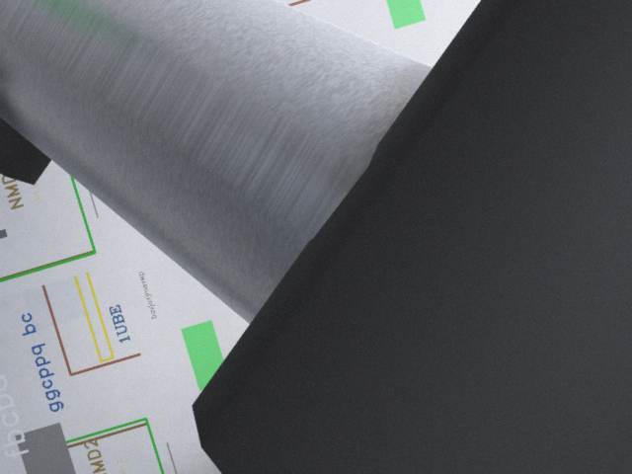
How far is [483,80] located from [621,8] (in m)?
0.03

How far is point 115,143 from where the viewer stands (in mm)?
264

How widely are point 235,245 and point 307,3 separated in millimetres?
401

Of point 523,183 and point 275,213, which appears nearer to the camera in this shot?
point 523,183

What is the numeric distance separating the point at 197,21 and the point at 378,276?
0.11 m

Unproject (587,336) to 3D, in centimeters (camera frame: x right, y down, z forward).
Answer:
(4.1, 1.5, 15.7)

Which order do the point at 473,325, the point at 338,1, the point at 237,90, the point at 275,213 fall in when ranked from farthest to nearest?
the point at 338,1, the point at 237,90, the point at 275,213, the point at 473,325

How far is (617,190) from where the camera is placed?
0.16 metres

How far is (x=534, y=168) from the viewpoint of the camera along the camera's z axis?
0.540 ft

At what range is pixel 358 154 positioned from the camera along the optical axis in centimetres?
20.4

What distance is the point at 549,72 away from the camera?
17.0 centimetres

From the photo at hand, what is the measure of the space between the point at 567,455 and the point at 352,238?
52 millimetres

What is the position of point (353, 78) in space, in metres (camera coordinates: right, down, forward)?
(0.008, -0.034, 0.222)

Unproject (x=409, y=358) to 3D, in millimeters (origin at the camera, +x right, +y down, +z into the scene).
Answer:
(15, 19, 165)

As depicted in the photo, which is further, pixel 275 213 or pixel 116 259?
pixel 116 259

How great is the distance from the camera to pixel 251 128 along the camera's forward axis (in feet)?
0.74

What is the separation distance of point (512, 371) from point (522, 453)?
12mm

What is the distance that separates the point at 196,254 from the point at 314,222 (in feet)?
0.16

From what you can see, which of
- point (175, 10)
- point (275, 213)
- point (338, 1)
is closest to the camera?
point (275, 213)

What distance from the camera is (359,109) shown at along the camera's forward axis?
0.21 m

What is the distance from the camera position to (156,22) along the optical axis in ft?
0.88

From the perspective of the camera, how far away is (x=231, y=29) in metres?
0.25
